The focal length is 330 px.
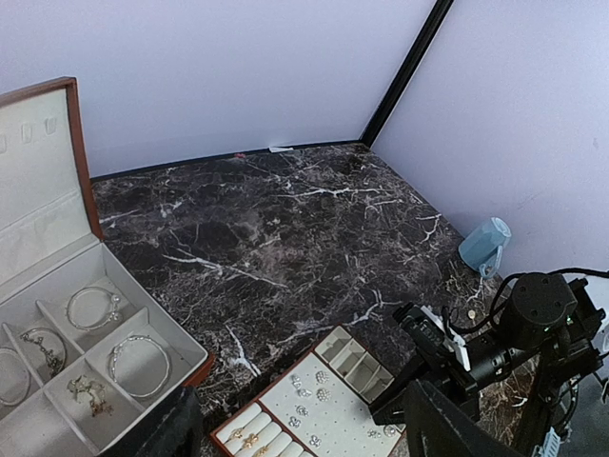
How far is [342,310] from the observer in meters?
0.443

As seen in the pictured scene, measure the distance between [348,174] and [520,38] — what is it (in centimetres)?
55.2

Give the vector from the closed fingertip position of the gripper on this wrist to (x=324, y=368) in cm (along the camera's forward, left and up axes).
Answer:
(25.2, -2.9, -10.2)

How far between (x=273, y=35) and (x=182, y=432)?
1.860ft

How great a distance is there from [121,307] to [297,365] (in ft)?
0.668

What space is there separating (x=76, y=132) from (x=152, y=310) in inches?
7.29

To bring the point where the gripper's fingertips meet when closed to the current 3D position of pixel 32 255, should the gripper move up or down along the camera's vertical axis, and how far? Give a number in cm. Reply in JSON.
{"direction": "up", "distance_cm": 2.9}

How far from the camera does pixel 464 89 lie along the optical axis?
0.700 m

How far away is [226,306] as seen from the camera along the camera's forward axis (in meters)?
0.383

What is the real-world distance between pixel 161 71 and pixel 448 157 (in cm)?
70.9

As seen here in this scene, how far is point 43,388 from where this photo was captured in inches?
7.88

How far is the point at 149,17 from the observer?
338 mm

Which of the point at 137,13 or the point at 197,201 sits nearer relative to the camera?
the point at 137,13

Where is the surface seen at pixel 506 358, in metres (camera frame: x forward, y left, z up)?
(0.271, -0.217, -0.132)

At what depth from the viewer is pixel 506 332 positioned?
0.263 metres

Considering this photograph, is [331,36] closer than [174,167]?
No

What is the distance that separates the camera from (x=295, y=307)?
418mm

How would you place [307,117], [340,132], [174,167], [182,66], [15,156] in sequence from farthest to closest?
[340,132] → [307,117] → [174,167] → [182,66] → [15,156]

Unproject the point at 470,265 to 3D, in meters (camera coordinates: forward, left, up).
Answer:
(0.649, -0.385, -0.078)

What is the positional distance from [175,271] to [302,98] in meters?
0.456

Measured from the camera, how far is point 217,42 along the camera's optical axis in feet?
1.428

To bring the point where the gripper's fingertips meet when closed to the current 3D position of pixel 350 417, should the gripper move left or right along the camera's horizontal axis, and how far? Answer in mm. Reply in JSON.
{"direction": "right", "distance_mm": 56}

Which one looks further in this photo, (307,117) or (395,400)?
(307,117)

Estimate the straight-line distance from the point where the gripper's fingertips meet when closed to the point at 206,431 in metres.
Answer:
0.245

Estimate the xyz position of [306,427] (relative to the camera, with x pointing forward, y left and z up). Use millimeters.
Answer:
(287, -10, -199)

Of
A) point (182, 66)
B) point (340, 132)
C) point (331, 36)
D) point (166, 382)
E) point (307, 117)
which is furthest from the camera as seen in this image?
point (340, 132)

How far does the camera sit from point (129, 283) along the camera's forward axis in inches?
11.66
